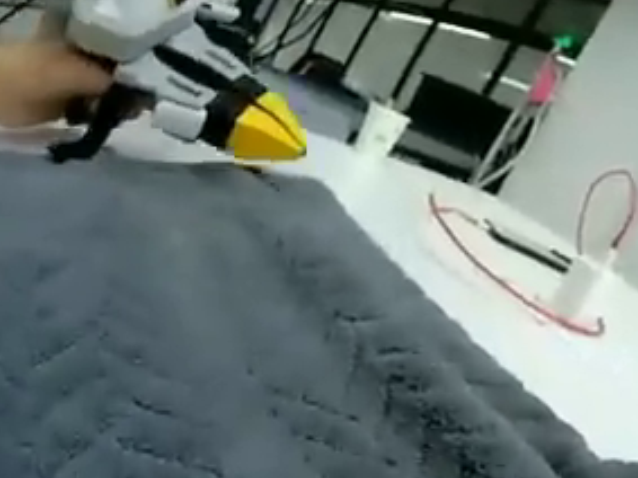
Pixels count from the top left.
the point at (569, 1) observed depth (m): 3.16
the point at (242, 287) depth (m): 0.19
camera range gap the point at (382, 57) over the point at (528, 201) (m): 2.14
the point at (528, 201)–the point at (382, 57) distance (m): 2.77
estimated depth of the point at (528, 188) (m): 2.54
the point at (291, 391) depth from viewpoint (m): 0.14
